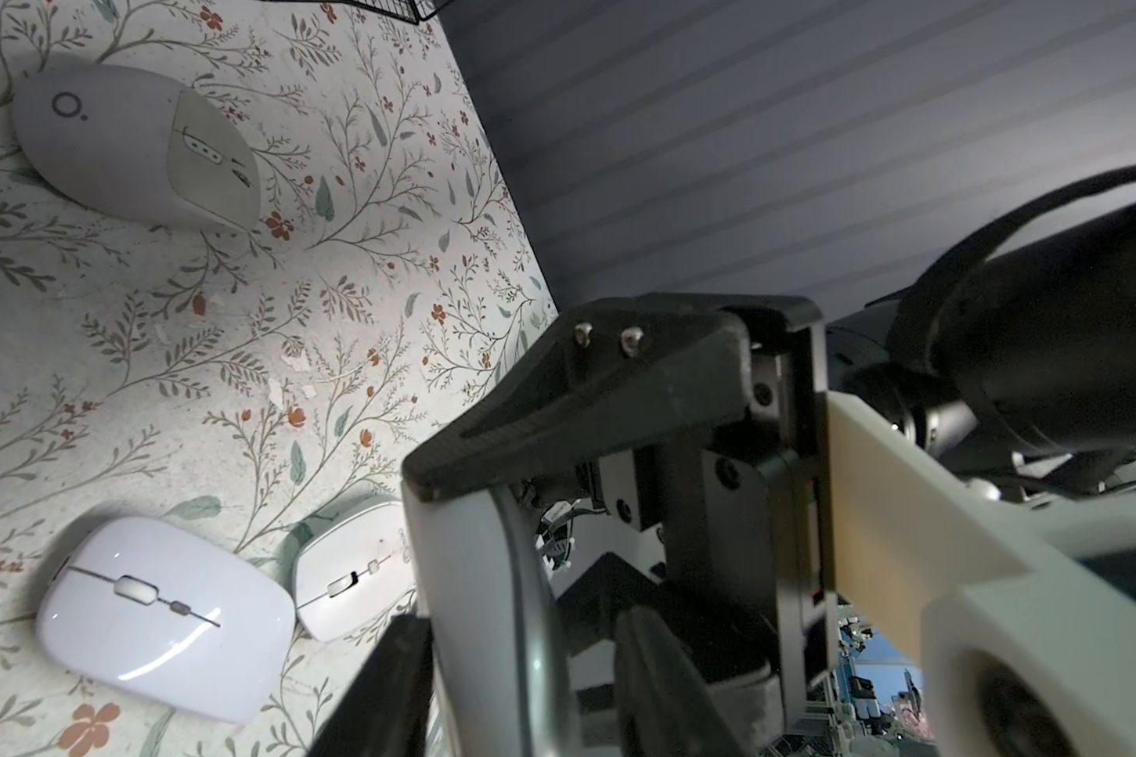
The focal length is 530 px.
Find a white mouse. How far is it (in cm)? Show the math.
Position in the image: (160, 615)
Edge pixels: (58, 572), (282, 662)
Span in pixels = sqrt((282 - 58)^2 + (662 - 572)^2) = 241 px
Physical span: about 10.3 cm
Depth = focal length * physical span / span in pixels = 530 * 10.3 / 241 = 22.7 cm
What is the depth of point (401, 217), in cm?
45.6
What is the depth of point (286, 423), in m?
0.310
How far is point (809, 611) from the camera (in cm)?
13.4
